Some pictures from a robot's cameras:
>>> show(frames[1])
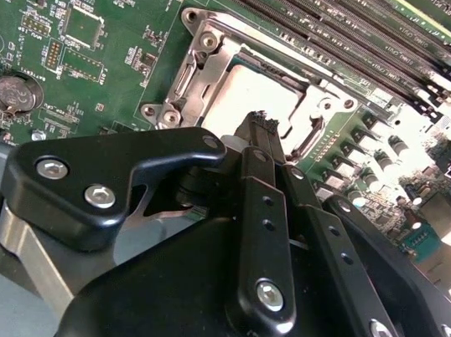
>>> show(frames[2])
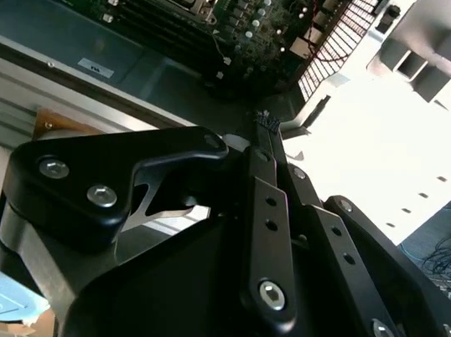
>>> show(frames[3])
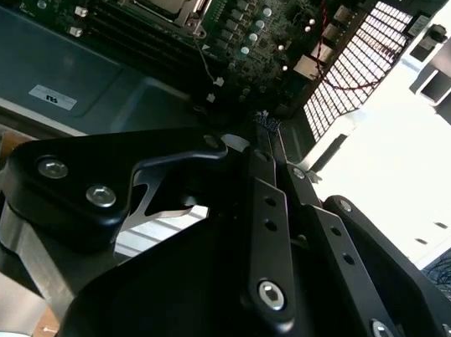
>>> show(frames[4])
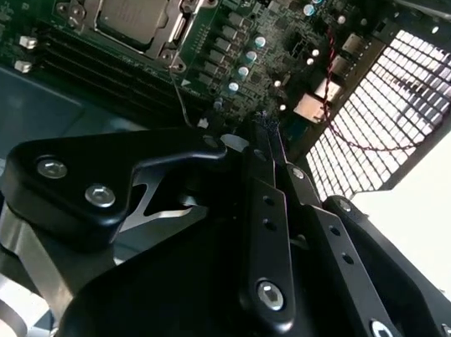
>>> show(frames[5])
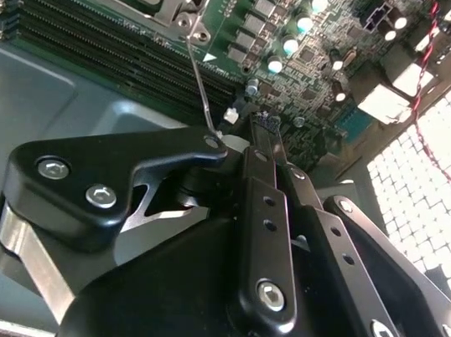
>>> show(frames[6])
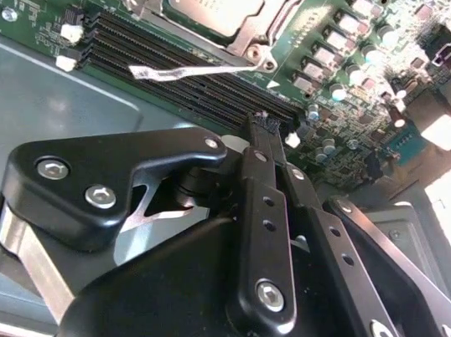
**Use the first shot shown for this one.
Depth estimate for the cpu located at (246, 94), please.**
6.6 inches

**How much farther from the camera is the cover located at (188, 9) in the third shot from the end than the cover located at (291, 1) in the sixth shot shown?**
2.8 inches

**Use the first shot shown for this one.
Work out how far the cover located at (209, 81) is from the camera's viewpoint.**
6.5 inches

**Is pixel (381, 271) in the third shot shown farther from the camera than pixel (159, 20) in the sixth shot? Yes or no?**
no

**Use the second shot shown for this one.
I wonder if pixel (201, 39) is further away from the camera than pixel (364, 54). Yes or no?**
yes

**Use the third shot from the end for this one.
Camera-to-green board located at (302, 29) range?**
9.6 inches

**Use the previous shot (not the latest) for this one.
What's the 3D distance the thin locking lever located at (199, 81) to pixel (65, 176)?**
5.4 inches

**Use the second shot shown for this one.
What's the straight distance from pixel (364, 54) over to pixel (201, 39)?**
8.2 inches

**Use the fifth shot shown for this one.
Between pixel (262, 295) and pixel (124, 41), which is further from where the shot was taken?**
pixel (124, 41)

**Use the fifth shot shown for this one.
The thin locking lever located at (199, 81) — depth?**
7.8 inches

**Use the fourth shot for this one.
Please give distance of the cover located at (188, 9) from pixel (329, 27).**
4.0 inches

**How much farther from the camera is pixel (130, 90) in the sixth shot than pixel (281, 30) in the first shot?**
2.4 inches

